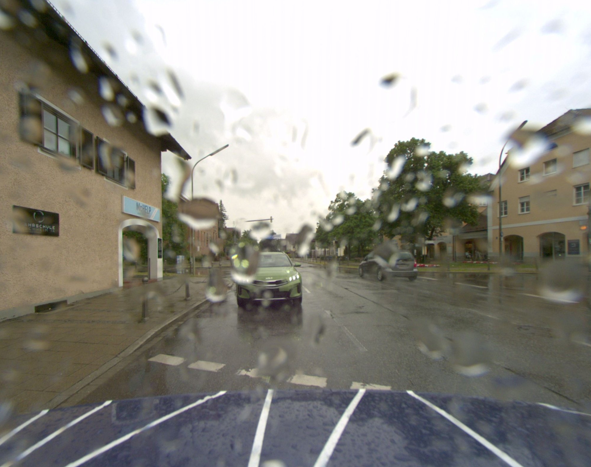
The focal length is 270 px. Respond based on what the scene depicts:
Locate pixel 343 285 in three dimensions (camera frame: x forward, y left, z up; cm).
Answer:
(1277, -217, -245)

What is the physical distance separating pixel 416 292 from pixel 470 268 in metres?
15.6

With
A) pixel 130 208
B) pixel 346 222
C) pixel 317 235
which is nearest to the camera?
pixel 130 208

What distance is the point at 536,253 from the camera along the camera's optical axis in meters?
27.4

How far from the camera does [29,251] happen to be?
19.1ft

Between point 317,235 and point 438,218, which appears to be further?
point 317,235

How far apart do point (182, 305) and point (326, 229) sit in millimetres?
58818

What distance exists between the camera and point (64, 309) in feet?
21.9

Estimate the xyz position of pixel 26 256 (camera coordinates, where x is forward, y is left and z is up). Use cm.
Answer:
(572, 627, -52)

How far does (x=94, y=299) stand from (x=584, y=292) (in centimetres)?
3358

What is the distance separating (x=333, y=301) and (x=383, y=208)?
27836mm

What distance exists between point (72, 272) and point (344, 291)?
362 inches

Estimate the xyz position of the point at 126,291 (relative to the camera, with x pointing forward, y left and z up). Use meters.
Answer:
(9.53, 6.42, -2.19)

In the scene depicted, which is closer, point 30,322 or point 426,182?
point 30,322

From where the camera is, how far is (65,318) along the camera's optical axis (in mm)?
5907

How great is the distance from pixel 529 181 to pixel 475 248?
12526 mm

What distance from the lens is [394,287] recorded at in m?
12.1

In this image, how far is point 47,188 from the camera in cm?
641

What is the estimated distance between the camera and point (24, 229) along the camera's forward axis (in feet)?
18.5

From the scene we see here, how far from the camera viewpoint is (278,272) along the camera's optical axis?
6.82m

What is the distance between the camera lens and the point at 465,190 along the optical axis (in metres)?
26.5

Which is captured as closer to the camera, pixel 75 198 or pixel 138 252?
pixel 75 198

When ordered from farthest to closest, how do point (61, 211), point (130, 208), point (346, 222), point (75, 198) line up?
point (346, 222)
point (130, 208)
point (75, 198)
point (61, 211)
